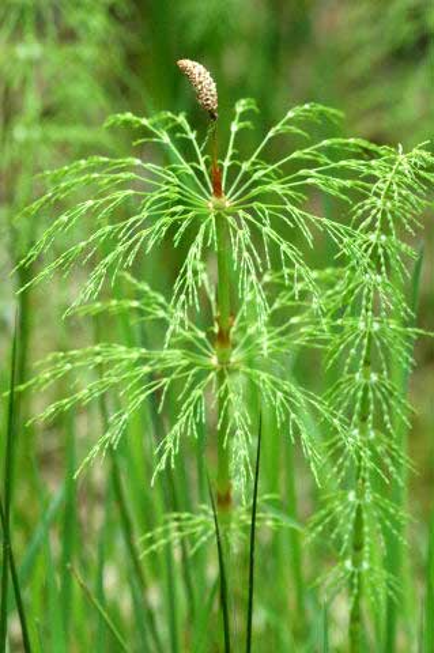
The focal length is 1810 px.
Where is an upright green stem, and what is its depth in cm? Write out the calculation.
Position in the image: (222, 331)
Opposite edges: (214, 124), (225, 508)
Span in the image = √((225 - 214)² + (508 - 124)²) = 384 px
Actual span ≈ 14.0 cm
Depth = focal length × actual span / span in the image = 1810 × 14.0 / 384 = 66.0 cm
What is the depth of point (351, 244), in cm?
60.8
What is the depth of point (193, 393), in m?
0.636
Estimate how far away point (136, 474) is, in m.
0.899
